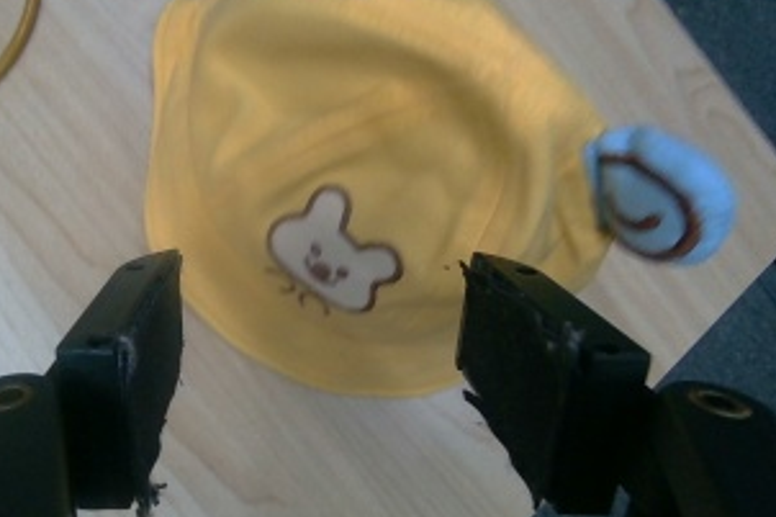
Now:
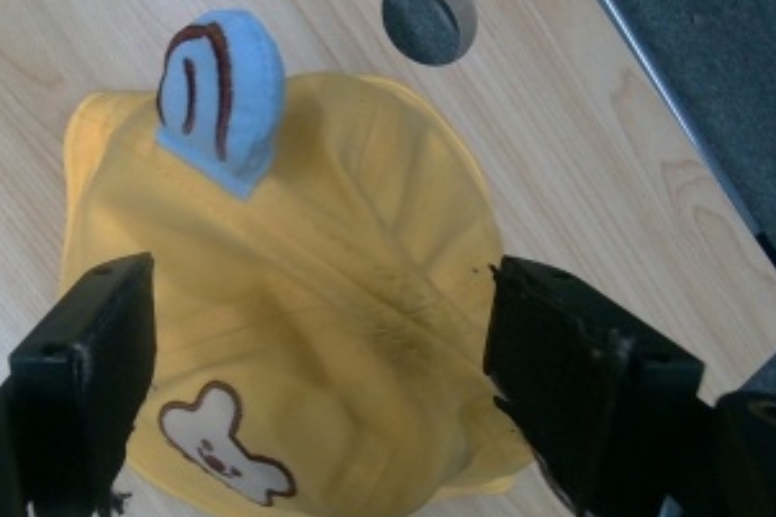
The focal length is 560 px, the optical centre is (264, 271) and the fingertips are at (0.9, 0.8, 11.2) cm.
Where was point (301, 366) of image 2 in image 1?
[405, 157]
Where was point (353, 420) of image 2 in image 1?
[454, 197]
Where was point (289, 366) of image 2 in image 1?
[393, 159]
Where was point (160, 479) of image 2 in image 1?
[247, 342]
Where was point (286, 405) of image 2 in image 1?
[393, 192]
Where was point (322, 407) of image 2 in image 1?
[427, 187]
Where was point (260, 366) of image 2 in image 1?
[368, 163]
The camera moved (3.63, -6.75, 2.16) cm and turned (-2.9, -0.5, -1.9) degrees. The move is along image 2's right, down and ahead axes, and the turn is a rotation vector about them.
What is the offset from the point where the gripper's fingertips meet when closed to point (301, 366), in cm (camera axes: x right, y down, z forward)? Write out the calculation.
In image 1: (405, 157)
Lens distortion: small
Without the rotation = (405, 157) rotated by (2.9, 0.5, 1.9) degrees = (416, 132)
Parallax in y = 132 - 366 = -234 px
Pixels from centre = 132 - 271 = -139 px
Depth = (focal length * move down - pixels from centre * move ahead) / parallax = (560 * (-6.75) - (-139) * 2.16) / (-234) = (-3780 - (-300.24)) / (-234) = -3479.76 / (-234) = 14.9 cm
Right of the camera = (x - centre x) * depth / focal length = (301 - 264) * 14.9 / 560 = 1.0 cm
Down from the camera = (y - centre y) * depth / focal length = (366 - 271) * 14.9 / 560 = 2.5 cm
Offset = (right, down, depth) - fingertips = (1.0, 2.5, 14.9) - (0.9, 0.8, 11.2) = (0.1, 1.7, 3.7) cm
If I closed now, would that point be between the fingertips? no
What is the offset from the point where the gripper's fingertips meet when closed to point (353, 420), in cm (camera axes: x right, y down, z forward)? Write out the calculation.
In image 1: (454, 197)
Lens distortion: small
Without the rotation = (454, 197) rotated by (2.9, 0.5, 1.9) degrees = (464, 174)
Parallax in y = 174 - 420 = -246 px
Pixels from centre = 174 - 271 = -97 px
Depth = (focal length * move down - pixels from centre * move ahead) / parallax = (560 * (-6.75) - (-97) * 2.16) / (-246) = (-3780 - (-209.52)) / (-246) = -3570.48 / (-246) = 14.5 cm
Right of the camera = (x - centre x) * depth / focal length = (353 - 264) * 14.5 / 560 = 2.3 cm
Down from the camera = (y - centre y) * depth / focal length = (420 - 271) * 14.5 / 560 = 3.9 cm
Offset = (right, down, depth) - fingertips = (2.3, 3.9, 14.5) - (0.9, 0.8, 11.2) = (1.4, 3.1, 3.3) cm
If I closed now, would that point be between the fingertips? no
